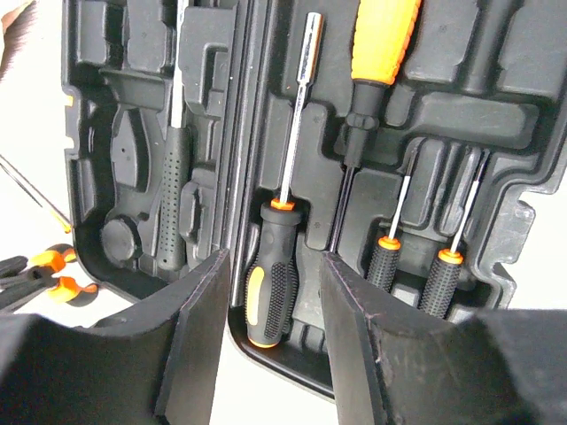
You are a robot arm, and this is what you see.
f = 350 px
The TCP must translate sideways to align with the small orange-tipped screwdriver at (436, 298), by 0.082 metres to the right.
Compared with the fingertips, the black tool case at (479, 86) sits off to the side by 0.094 metres to the right.
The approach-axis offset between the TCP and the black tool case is 0.064 metres.
